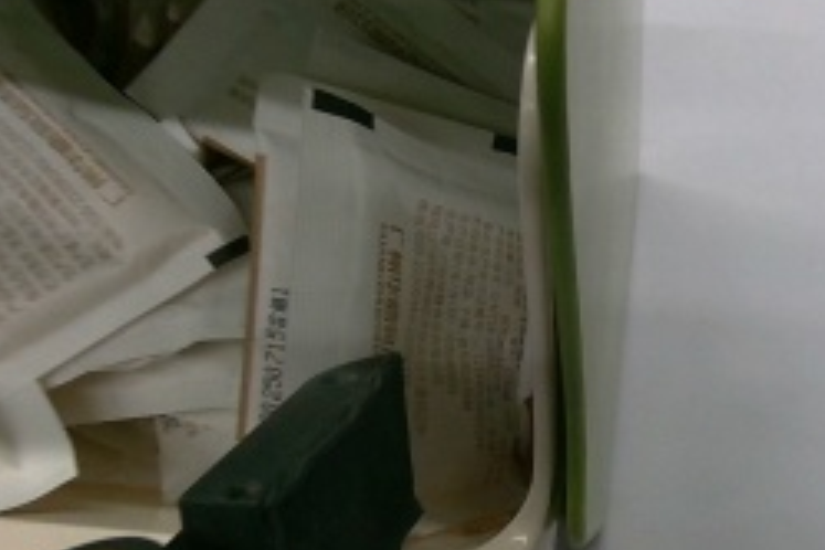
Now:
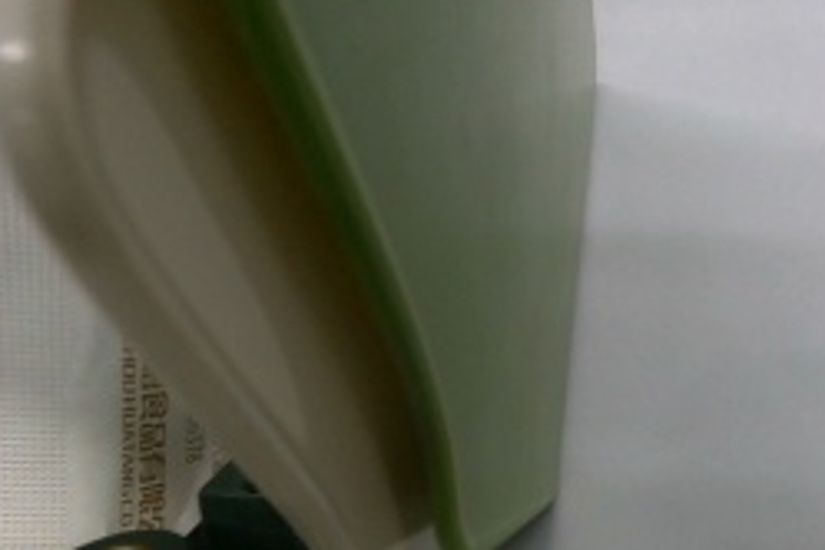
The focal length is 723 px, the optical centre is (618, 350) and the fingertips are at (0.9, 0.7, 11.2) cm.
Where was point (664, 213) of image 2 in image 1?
[694, 288]
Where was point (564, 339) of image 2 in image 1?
[614, 392]
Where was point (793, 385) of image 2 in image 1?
[805, 438]
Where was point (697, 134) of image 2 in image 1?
[722, 219]
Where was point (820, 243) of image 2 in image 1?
out of view
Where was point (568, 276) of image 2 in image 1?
[618, 340]
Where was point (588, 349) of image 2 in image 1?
[630, 402]
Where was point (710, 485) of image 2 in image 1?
[733, 519]
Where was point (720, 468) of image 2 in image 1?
[742, 505]
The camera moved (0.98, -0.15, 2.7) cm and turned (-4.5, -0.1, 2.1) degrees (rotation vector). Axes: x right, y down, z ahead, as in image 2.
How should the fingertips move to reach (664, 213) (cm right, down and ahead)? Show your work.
Same point in image 1: (694, 288)
Lens distortion: small
With the camera's turn undone = (694, 288) rotated by (4.5, 0.1, -2.1) degrees = (693, 227)
Shift in x = 693 - 664 = 29 px
Pixels from centre = 693 - 618 = 75 px
Depth = (focal length * move right - pixels from centre * move ahead) / shift = (723 * 0.98 - 75 * 2.7) / 29 = (708.54 - 202.5) / 29 = 506.04 / 29 = 17.4 cm
Right of the camera = (x - centre x) * depth / focal length = (664 - 618) * 17.4 / 723 = 1.1 cm
Down from the camera = (y - centre y) * depth / focal length = (213 - 350) * 17.4 / 723 = -3.3 cm
From the fingertips = (right, down, depth) - fingertips = (1.1, -3.3, 17.4) - (0.9, 0.7, 11.2) = (0.2, -4.0, 6.2) cm
Between the fingers? no
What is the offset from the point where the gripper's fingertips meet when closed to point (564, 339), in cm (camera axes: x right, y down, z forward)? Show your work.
Same point in image 1: (614, 392)
Lens distortion: small
With the camera's turn undone = (614, 392) rotated by (4.5, 0.1, -2.1) degrees = (616, 335)
Shift in x = 616 - 564 = 52 px
Pixels from centre = 616 - 618 = -2 px
Depth = (focal length * move right - pixels from centre * move ahead) / shift = (723 * 0.98 - (-2) * 2.7) / 52 = (708.54 - (-5.4)) / 52 = 713.94 / 52 = 13.7 cm
Right of the camera = (x - centre x) * depth / focal length = (564 - 618) * 13.7 / 723 = -1.0 cm
Down from the camera = (y - centre y) * depth / focal length = (339 - 350) * 13.7 / 723 = -0.2 cm
From the fingertips = (right, down, depth) - fingertips = (-1.0, -0.2, 13.7) - (0.9, 0.7, 11.2) = (-1.9, -0.9, 2.5) cm
Between the fingers? no
